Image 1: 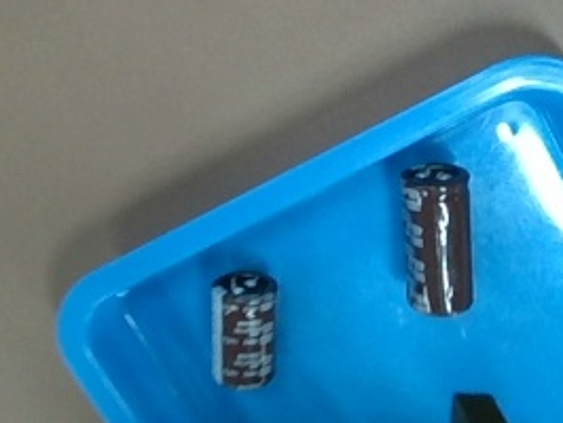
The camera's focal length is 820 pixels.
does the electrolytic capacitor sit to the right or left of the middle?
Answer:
right
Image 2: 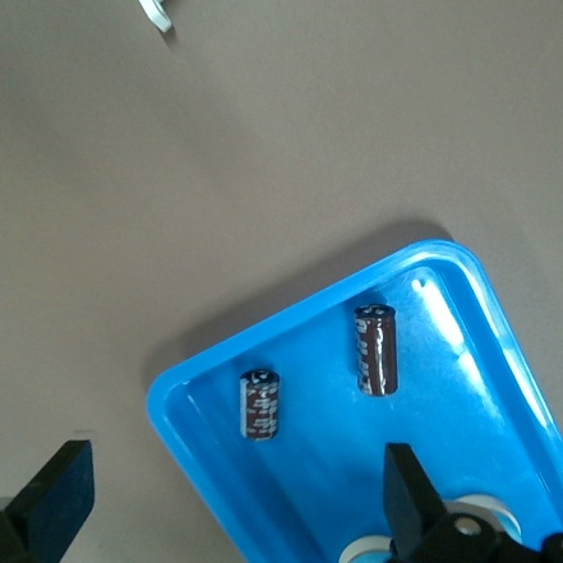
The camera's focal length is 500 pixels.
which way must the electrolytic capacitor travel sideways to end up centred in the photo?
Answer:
left
